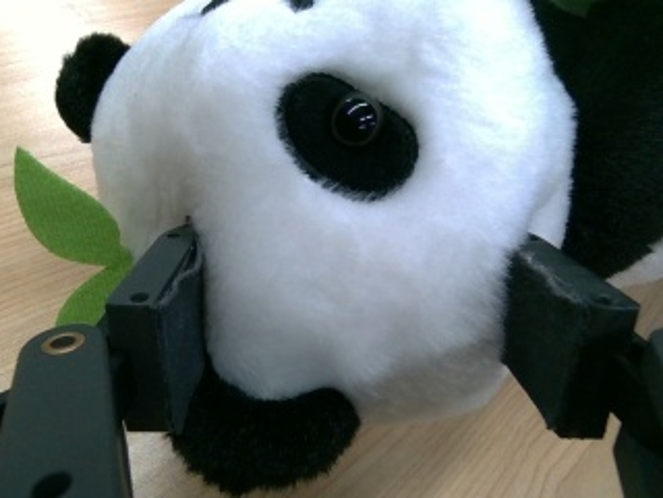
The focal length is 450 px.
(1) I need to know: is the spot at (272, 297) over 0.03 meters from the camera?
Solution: yes
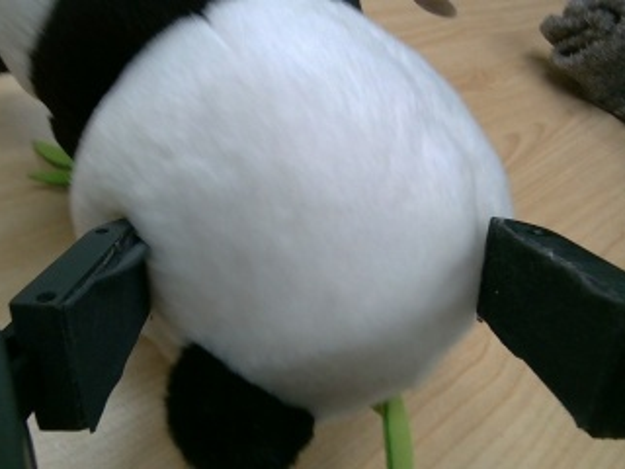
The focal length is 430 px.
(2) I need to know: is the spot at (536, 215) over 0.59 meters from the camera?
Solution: no
